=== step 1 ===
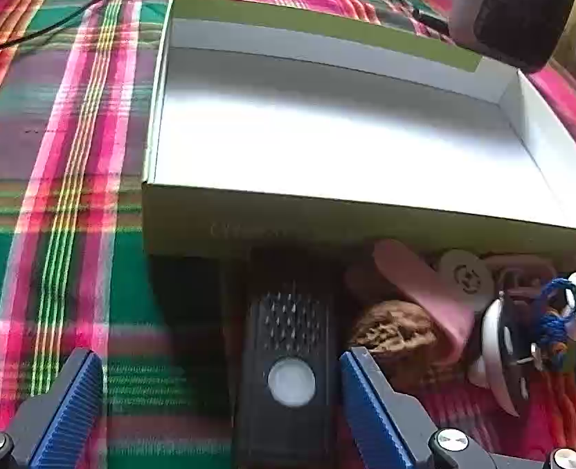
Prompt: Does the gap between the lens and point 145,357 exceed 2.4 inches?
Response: yes

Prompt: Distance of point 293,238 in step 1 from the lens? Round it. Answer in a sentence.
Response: Along the camera's viewing axis, point 293,238 in step 1 is 6 inches out.

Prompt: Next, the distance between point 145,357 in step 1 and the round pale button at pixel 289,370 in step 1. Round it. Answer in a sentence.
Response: As the crow flies, point 145,357 in step 1 to the round pale button at pixel 289,370 in step 1 is 2 inches.

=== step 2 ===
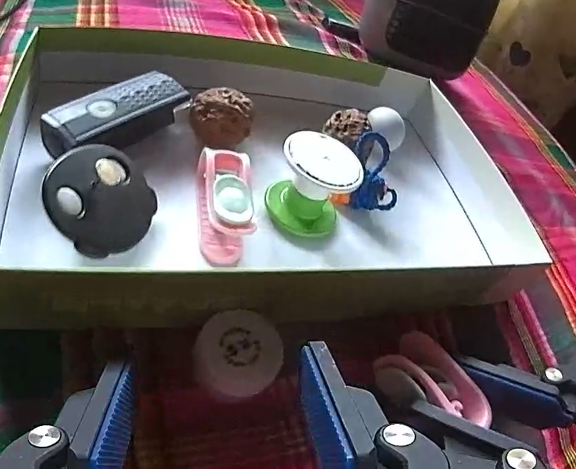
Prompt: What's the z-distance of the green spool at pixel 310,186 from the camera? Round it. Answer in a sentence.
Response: The distance from the camera to the green spool at pixel 310,186 is 7 inches.

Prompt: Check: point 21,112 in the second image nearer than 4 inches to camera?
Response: no

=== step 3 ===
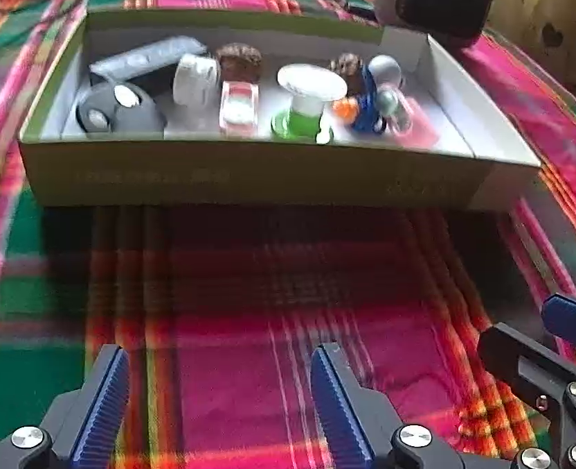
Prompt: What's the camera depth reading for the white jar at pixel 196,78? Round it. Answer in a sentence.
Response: Along the camera's viewing axis, the white jar at pixel 196,78 is 8 inches out.

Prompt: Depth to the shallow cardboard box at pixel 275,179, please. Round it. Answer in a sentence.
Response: The camera is separated from the shallow cardboard box at pixel 275,179 by 7 inches.

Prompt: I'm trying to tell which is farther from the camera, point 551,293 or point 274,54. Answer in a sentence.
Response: In terms of distance to the camera, between point 551,293 and point 274,54 the larger belongs to point 274,54.

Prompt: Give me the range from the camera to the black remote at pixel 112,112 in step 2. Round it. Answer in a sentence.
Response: In camera coordinates, the black remote at pixel 112,112 in step 2 has a depth of 6 inches.

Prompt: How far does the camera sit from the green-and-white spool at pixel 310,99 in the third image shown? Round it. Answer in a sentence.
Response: Measured from the camera, the green-and-white spool at pixel 310,99 in the third image shown is 8 inches away.

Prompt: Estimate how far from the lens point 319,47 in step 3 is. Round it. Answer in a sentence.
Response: Seen from the camera, point 319,47 in step 3 lies at a depth of 11 inches.

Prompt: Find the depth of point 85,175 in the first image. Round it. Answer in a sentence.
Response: Point 85,175 in the first image appears at a camera distance of 6 inches.

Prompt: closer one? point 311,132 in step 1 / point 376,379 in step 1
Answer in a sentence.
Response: Point 311,132 in step 1 and point 376,379 in step 1 differ in depth, and the closer of them is point 376,379 in step 1.

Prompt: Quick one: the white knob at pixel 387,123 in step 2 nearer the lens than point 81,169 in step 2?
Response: no

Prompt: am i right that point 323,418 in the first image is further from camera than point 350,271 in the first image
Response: no

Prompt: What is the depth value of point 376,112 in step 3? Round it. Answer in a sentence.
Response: The photo places point 376,112 in step 3 at a depth of 9 inches.

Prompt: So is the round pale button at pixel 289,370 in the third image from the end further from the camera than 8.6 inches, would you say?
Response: no

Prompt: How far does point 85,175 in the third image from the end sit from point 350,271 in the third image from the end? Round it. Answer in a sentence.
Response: Point 350,271 in the third image from the end and point 85,175 in the third image from the end sit about 4 inches from each other.

